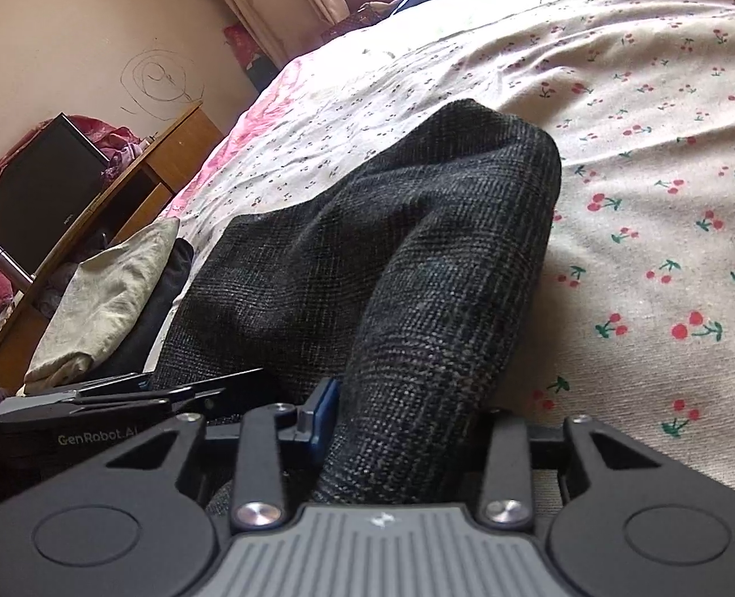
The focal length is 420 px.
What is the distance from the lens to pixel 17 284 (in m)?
1.03

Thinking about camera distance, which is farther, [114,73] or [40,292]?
[114,73]

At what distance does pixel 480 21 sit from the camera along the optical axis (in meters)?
0.52

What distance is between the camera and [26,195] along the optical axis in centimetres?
120.3

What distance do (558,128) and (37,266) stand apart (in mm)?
1660

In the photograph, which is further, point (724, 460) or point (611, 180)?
point (611, 180)

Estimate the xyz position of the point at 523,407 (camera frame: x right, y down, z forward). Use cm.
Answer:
(5.6, 4.0, 14.3)

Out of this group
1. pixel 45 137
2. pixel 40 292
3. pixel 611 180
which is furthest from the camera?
pixel 45 137

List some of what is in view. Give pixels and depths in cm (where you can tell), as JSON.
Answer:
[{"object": "pants", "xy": [399, 261]}, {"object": "black monitor", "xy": [42, 193], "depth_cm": 125.6}]

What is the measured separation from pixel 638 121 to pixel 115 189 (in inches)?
56.35

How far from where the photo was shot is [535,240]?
0.385 ft

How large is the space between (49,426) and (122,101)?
7.010ft

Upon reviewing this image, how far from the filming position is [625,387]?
123mm

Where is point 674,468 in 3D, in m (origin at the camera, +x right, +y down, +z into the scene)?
(0.056, 0.032, 0.058)

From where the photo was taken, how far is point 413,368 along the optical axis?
0.10m

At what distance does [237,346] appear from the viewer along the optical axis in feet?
0.60

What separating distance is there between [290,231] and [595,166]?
0.547 ft

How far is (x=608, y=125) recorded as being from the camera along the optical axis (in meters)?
0.22
